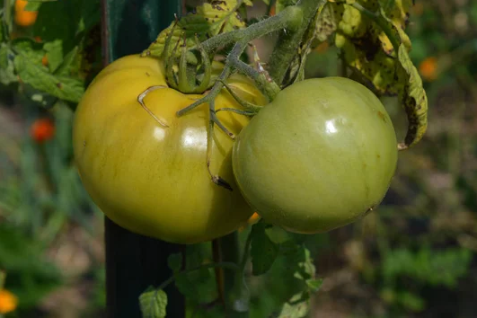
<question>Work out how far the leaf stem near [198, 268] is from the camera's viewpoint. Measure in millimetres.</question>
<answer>557 mm</answer>
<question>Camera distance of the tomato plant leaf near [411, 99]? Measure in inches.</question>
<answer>20.7 in</answer>
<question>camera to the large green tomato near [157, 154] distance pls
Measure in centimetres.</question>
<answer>48.4 cm</answer>
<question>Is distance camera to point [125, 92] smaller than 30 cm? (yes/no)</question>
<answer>no</answer>
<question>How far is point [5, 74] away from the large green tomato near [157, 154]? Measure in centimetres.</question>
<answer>15.4 cm</answer>
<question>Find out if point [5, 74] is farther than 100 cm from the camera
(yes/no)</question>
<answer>no</answer>
